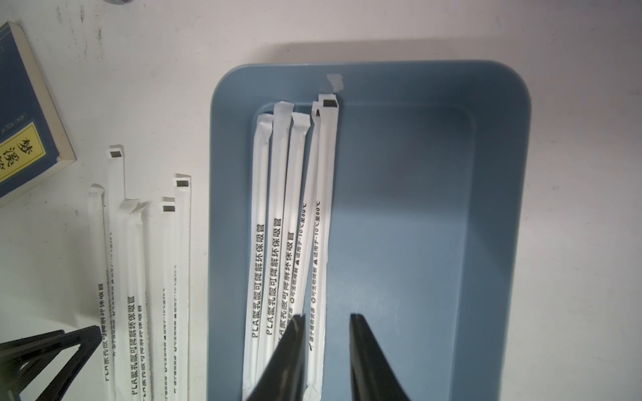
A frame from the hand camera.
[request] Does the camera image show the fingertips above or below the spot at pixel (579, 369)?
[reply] above
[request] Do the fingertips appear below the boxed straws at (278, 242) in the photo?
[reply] yes
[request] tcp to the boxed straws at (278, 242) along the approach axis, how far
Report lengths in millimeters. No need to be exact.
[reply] 83
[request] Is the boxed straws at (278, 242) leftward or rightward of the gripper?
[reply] left
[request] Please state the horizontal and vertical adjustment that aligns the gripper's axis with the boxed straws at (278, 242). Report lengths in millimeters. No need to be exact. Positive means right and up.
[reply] (-35, -21)
